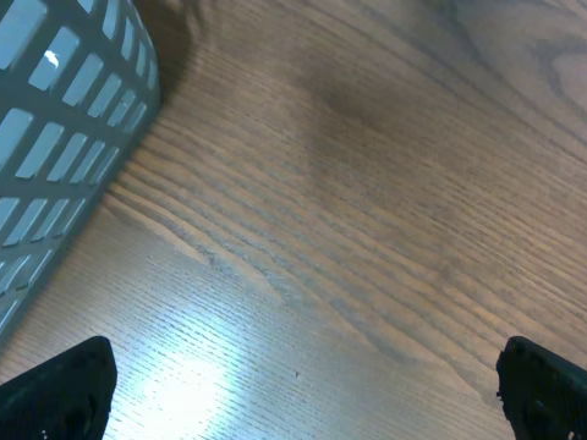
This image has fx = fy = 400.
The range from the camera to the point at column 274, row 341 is 289 mm.
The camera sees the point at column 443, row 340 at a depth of 287 mm.
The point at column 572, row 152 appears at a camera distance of 289 mm.
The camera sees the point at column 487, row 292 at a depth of 287 mm.
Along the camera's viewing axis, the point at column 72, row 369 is 83 mm out.
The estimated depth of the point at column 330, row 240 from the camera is 290 mm.
